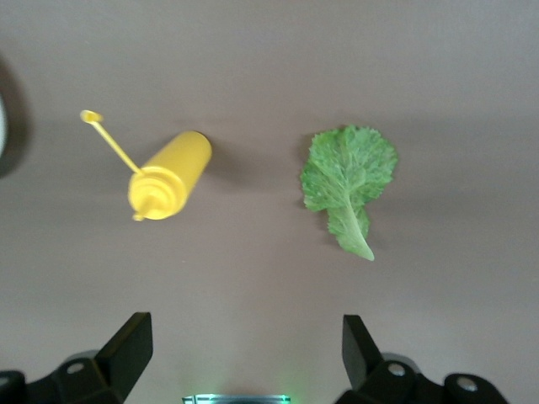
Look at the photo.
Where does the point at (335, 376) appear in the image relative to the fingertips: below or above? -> below
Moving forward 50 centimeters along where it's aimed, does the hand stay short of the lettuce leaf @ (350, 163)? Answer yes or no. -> no
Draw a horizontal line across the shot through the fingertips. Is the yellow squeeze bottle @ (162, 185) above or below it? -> above
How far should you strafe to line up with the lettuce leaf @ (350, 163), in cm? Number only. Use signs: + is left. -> -10.7
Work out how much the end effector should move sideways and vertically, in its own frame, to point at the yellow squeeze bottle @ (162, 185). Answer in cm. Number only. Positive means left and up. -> 7.7, 6.2
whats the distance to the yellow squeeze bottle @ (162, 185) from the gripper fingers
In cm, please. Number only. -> 14.6
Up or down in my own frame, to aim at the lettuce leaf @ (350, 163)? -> up
